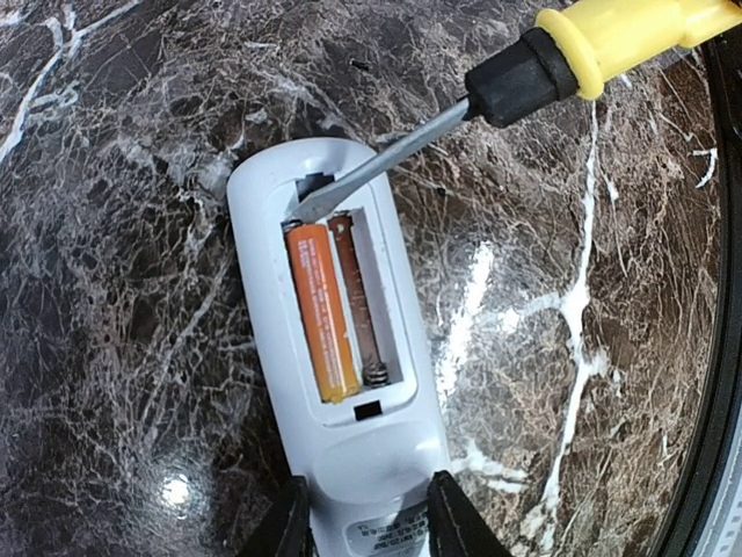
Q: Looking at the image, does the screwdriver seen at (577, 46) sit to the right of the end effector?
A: yes
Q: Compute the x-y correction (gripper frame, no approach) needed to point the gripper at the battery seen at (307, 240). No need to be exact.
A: To line the gripper up with the battery seen at (307, 240) in its own frame, it should move 16 mm left and 57 mm up.
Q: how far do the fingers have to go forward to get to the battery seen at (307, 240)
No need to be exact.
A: Projected onto the approach axis, the distance from the fingertips to the battery seen at (307, 240) comes to 29 mm.
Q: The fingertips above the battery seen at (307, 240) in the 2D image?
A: No.
